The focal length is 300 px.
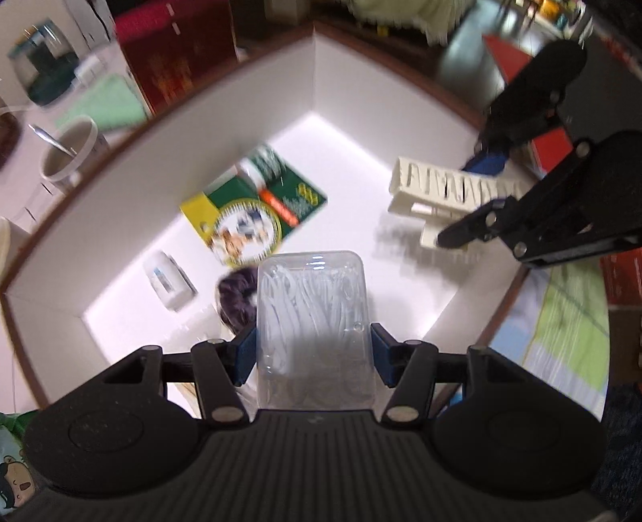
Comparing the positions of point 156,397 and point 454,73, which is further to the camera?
point 454,73

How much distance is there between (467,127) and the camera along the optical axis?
0.183 meters

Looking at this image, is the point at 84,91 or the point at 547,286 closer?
the point at 547,286

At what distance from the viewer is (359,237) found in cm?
25.9

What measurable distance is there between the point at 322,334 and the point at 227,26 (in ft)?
0.893

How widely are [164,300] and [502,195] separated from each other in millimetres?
247

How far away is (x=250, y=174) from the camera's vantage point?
245mm

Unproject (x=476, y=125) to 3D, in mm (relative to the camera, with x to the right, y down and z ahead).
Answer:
(115, -93, 176)

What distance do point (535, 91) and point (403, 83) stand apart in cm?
11.0

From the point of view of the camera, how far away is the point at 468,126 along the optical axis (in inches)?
7.18

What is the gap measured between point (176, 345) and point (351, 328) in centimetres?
16.4

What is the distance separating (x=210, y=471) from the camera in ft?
0.134

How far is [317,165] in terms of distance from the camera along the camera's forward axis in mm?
282

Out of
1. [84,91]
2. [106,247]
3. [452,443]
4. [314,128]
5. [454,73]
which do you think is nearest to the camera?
[452,443]

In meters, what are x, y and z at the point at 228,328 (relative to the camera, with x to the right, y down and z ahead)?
(-0.066, 0.055, 0.217)

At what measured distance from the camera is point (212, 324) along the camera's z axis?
0.760ft

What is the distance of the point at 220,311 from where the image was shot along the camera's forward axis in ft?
0.690
